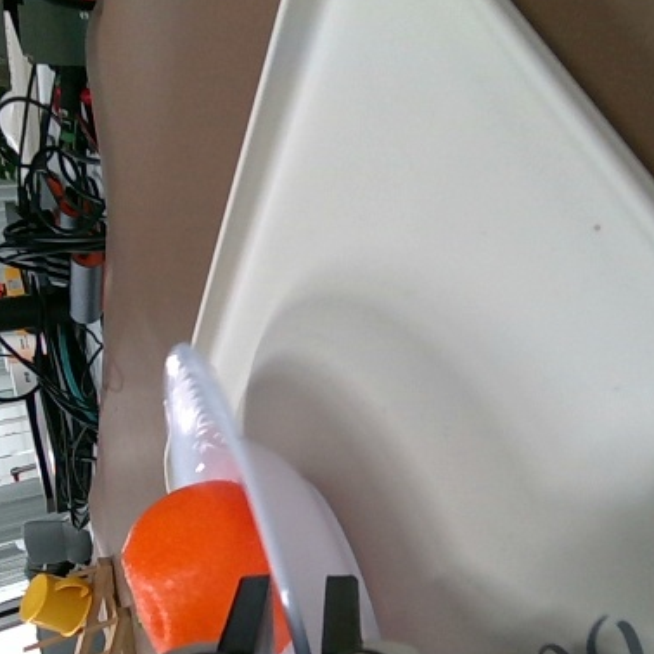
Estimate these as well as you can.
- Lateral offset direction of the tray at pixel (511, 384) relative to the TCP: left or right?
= right
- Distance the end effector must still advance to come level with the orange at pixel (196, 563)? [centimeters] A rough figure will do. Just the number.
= 6
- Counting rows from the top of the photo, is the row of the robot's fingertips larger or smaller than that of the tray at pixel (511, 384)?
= larger
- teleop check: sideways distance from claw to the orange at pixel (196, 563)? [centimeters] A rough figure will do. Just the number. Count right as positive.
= -4
